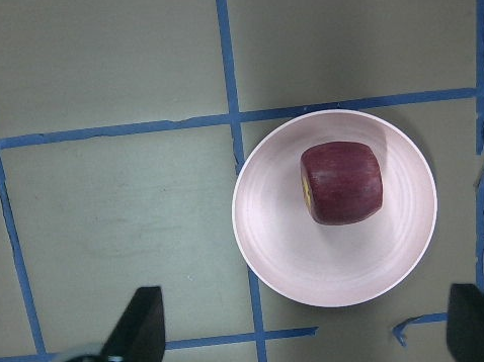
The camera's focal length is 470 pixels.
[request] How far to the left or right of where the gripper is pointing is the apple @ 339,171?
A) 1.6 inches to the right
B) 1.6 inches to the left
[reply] A)
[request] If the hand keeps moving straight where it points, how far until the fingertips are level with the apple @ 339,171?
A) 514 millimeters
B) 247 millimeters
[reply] B)
